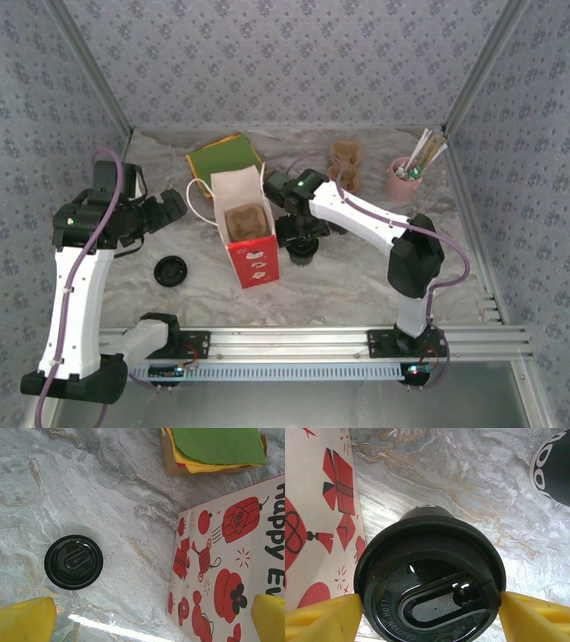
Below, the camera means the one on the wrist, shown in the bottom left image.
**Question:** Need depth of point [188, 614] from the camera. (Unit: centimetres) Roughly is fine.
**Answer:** Approximately 30 cm

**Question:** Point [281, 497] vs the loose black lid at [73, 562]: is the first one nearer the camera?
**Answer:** Yes

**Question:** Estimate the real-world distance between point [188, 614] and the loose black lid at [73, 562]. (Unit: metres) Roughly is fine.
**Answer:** Approximately 0.21 m

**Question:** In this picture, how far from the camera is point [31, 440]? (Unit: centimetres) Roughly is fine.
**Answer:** Approximately 34 cm

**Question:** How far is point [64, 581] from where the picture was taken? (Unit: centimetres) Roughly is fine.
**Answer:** Approximately 32 cm

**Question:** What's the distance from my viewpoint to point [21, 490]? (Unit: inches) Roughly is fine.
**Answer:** Approximately 13 in

